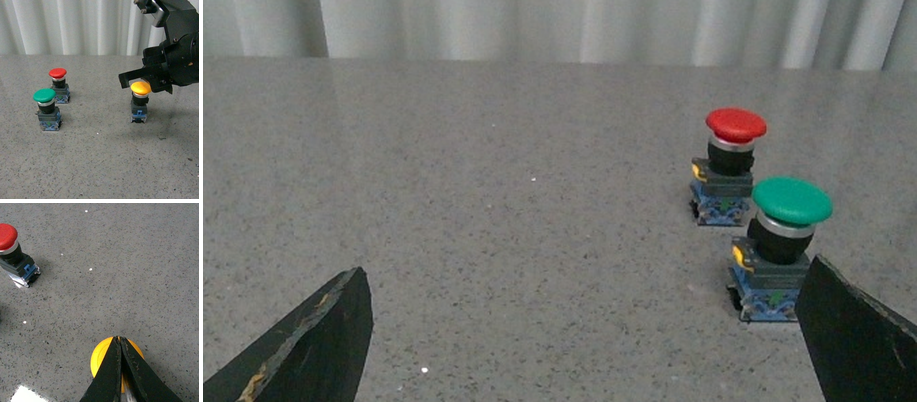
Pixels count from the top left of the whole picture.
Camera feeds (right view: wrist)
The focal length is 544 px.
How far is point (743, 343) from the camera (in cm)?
28.6
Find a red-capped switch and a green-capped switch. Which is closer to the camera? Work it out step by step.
Red-capped switch: at (735, 124), depth ≈ 35.1 cm
Green-capped switch: at (790, 199), depth ≈ 26.8 cm
Compare the depths: 26.8 < 35.1
Answer: green-capped switch
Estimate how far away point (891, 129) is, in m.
0.525
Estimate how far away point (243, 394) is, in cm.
6.7
